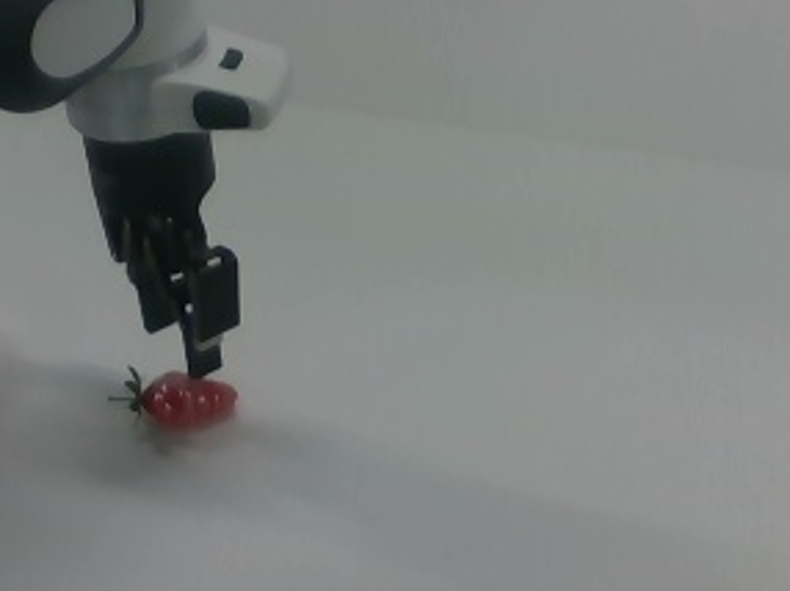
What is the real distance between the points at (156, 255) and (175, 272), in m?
0.017
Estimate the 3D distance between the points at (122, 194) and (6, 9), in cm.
18.1
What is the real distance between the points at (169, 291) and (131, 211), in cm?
6.1
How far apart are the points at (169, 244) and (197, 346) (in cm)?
7.5
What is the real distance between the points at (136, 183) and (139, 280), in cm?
12.8
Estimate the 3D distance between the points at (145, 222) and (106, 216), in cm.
6.4
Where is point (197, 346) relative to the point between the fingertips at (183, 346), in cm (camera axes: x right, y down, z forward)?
0.9, -0.5, -4.5
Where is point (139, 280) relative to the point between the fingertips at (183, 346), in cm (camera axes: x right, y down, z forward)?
-2.8, -4.2, 0.4
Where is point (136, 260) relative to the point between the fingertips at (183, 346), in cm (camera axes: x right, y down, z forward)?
-2.9, -5.5, -1.9
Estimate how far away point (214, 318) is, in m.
0.995
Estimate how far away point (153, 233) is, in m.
0.997
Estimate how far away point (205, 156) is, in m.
0.976
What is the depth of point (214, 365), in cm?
102.9
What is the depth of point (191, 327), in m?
1.006
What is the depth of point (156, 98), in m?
0.921
